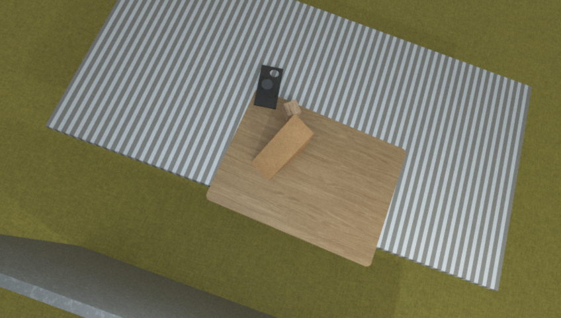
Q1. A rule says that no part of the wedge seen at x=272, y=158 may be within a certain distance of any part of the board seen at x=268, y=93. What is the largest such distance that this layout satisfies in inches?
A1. 3.2

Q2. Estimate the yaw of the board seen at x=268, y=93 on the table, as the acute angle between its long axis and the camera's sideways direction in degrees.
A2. 80

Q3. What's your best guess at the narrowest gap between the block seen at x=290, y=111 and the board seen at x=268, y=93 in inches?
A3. 0.7

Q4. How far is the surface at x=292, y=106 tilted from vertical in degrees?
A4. 90

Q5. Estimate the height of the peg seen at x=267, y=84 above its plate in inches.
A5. 1.2

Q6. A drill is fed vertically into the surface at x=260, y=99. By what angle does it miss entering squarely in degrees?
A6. 0

